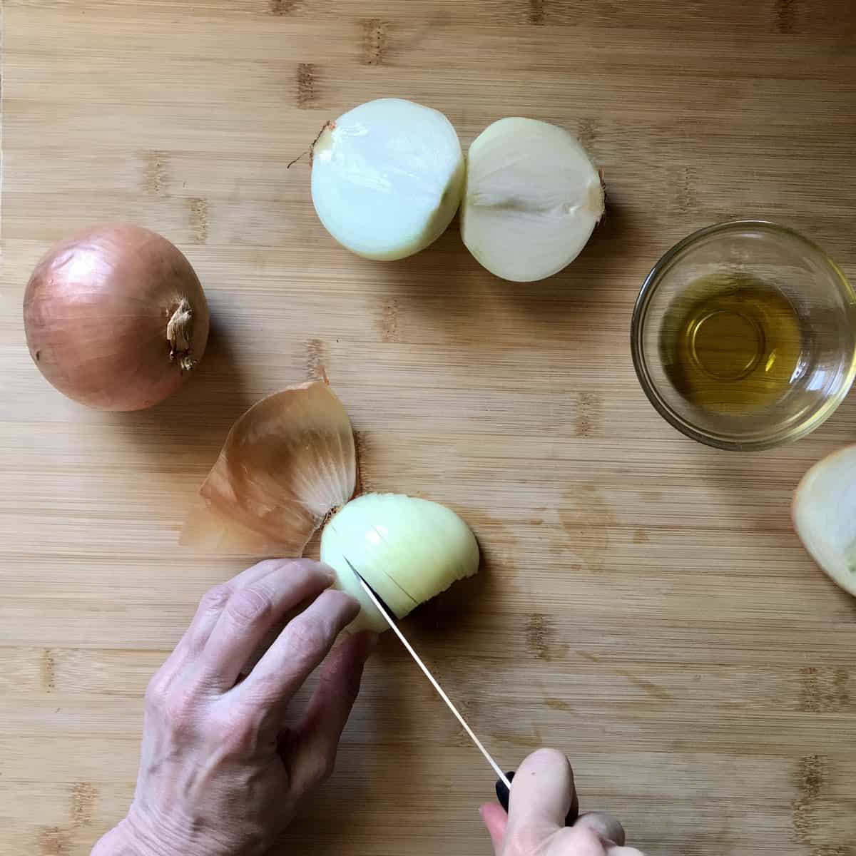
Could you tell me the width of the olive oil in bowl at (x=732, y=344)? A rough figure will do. 0.07 metres
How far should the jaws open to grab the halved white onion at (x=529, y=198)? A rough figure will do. 0.07 metres
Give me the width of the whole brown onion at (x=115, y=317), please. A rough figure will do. 0.08 metres
